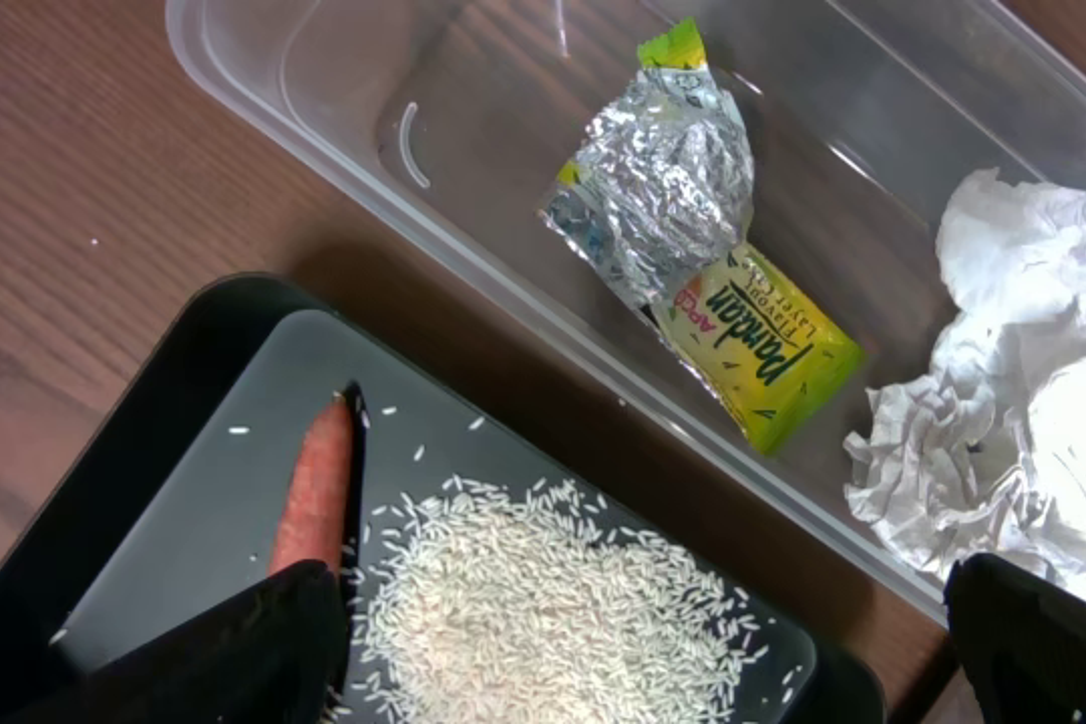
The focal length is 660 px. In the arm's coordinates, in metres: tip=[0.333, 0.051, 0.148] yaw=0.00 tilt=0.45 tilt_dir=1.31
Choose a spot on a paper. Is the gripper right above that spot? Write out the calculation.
Paper: pixel (1084, 385)
Spot straight below the gripper: (586, 441)
Gap right in the picture ≈ 0.155 m
Gap up in the picture ≈ 0.026 m
Picture right, in the arm's axes = (cos(yaw), sin(yaw)) = (cos(0.00), sin(0.00)) = (1.000, 0.000)
Picture up, in the arm's axes = (-sin(yaw), cos(yaw)) = (0.000, 1.000)
Move = gap right · picture right + gap up · picture up = 0.155 · (1.000, 0.000) + 0.026 · (0.000, 1.000) = (0.155, 0.026) m
Goal = tip + move = (0.333, 0.051) + (0.155, 0.026) = (0.488, 0.077) m
Distance to move = √(0.155² + 0.026²) = 0.157 m
Lined up (within 0.02 m)? 0.157 ≥ 0.02, so no
